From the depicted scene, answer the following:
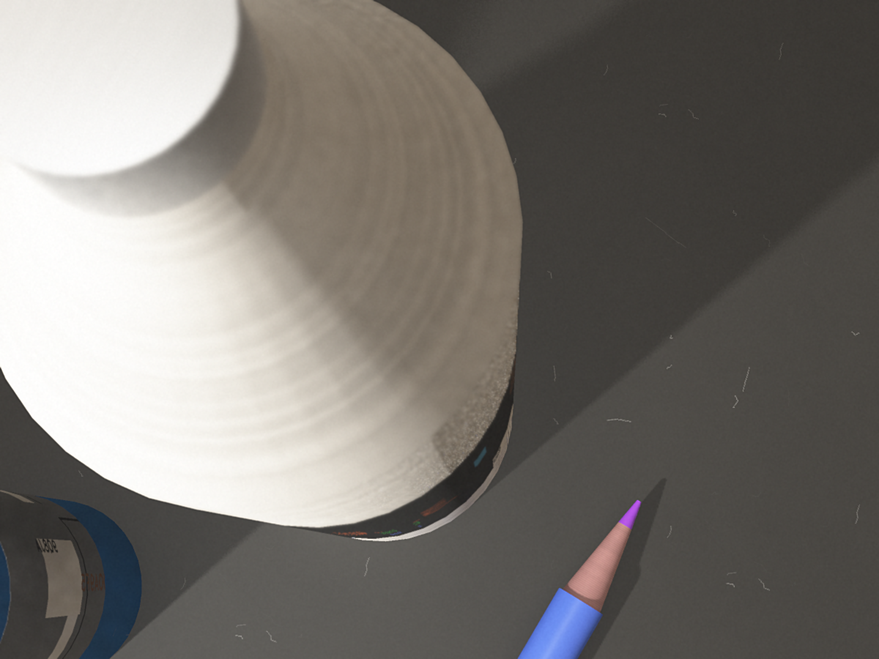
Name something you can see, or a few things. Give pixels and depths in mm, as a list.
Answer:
- bottle [258, 257]: 153 mm

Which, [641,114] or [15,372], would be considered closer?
[15,372]

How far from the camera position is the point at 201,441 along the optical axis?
179 millimetres

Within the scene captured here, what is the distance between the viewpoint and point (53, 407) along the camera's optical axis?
0.189 metres

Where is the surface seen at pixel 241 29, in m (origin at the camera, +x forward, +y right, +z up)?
(0.126, -0.020, 0.030)

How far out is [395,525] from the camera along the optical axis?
0.323 m

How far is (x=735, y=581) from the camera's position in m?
0.414

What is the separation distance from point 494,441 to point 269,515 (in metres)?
0.113

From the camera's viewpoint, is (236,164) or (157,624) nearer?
(236,164)

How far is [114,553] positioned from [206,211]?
285mm

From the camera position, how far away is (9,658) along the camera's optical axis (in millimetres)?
319

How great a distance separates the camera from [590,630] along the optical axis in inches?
15.81

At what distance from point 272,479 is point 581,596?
0.766 ft

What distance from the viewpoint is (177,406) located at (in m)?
0.173

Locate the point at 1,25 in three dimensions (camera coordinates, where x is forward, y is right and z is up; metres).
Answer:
(0.126, -0.043, 0.030)

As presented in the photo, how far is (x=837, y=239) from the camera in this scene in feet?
1.422

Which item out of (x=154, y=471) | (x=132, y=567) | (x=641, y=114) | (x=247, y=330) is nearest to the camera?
(x=247, y=330)

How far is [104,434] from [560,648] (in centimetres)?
24.5
